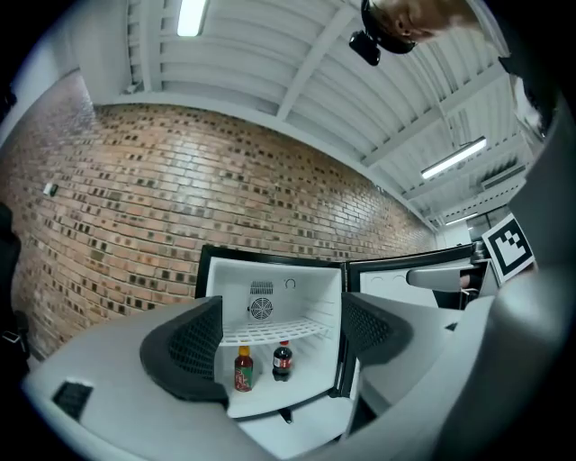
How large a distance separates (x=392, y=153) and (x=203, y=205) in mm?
2393

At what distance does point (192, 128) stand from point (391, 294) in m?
1.51

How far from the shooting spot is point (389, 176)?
2.10 meters

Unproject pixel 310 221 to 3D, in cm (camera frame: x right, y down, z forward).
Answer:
(19.2, -4.0, 102.6)

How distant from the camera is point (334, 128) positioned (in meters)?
1.53

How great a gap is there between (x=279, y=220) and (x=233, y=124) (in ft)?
3.17

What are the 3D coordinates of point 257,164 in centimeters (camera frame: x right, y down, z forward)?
(-20.8, -48.3, 97.2)

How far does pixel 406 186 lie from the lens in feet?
7.43

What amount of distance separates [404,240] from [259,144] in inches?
103.04

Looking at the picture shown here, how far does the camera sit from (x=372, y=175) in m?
1.83

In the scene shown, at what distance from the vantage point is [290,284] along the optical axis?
1.768 feet

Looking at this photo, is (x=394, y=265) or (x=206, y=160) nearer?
(x=394, y=265)

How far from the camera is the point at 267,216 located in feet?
2.90

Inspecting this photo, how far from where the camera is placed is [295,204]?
3.325 ft

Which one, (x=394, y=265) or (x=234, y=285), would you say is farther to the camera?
(x=234, y=285)

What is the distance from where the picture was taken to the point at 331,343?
1.130 feet

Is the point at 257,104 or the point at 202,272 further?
the point at 257,104
